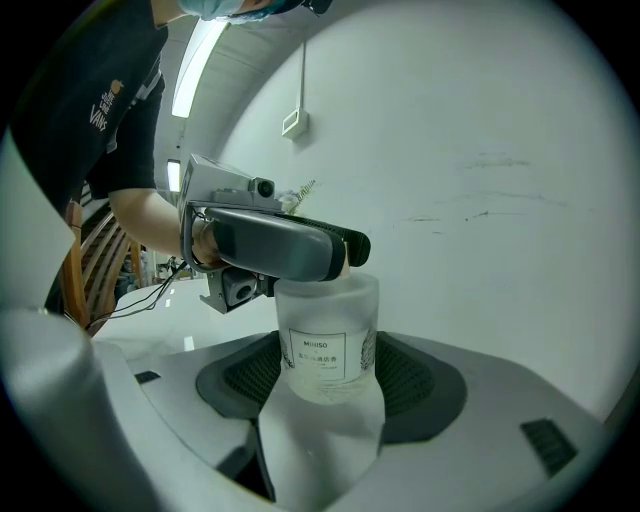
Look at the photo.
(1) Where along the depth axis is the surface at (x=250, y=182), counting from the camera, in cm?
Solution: 14 cm
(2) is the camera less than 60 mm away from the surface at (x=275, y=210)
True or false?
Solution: False
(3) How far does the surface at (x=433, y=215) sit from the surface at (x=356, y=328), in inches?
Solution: 10 in
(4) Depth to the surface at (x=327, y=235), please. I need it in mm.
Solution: 66 mm
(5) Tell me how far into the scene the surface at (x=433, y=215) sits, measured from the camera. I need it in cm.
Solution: 23 cm
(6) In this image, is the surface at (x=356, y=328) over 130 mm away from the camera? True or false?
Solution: False
